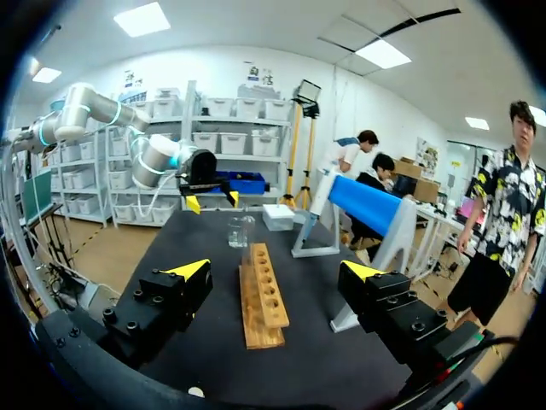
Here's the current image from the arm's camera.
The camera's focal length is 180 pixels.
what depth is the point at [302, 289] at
15.9 inches
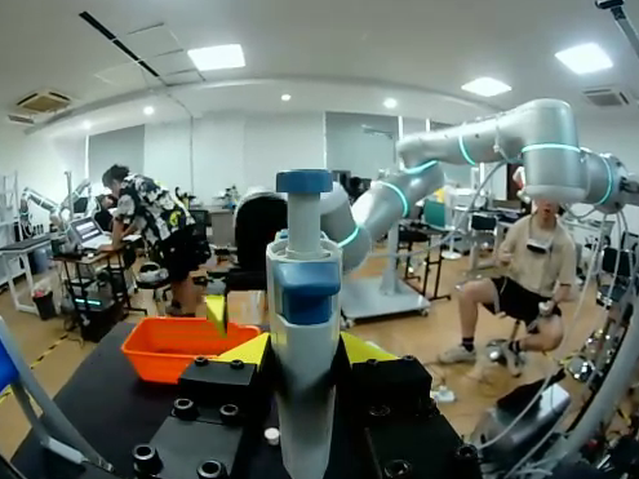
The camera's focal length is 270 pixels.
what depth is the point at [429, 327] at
80.5 inches
